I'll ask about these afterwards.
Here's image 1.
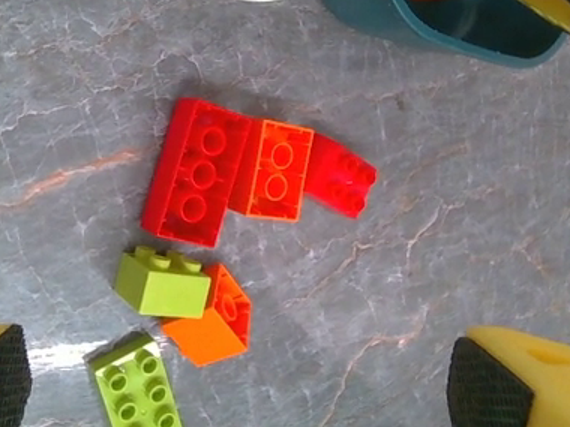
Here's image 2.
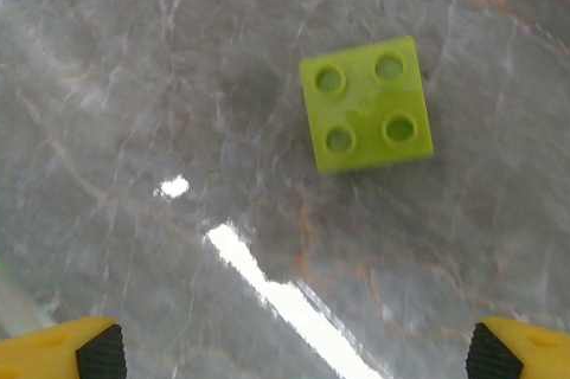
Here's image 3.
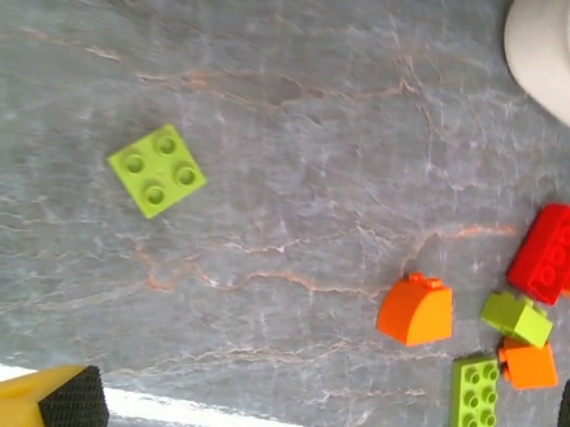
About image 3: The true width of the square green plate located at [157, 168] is 32 millimetres.
